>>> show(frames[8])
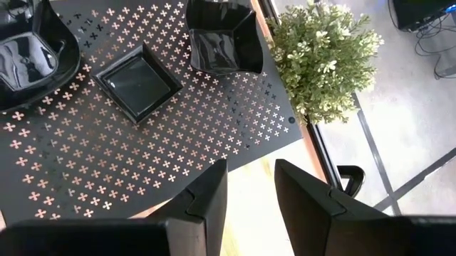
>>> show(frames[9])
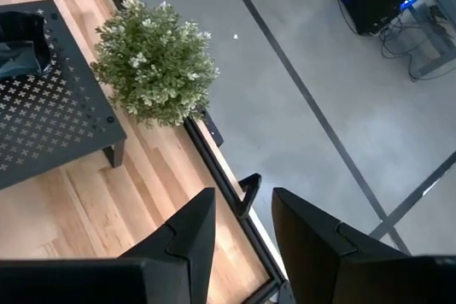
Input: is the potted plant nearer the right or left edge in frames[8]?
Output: Right.
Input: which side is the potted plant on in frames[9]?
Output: Left.
